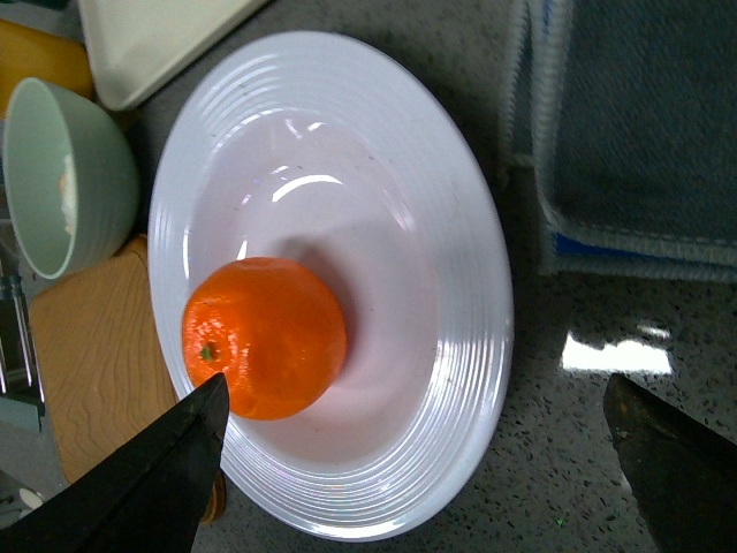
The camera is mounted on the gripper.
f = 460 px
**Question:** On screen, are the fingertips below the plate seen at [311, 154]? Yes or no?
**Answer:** yes

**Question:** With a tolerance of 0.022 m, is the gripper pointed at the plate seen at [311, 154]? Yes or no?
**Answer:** no

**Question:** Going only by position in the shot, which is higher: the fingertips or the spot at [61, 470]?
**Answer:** the fingertips

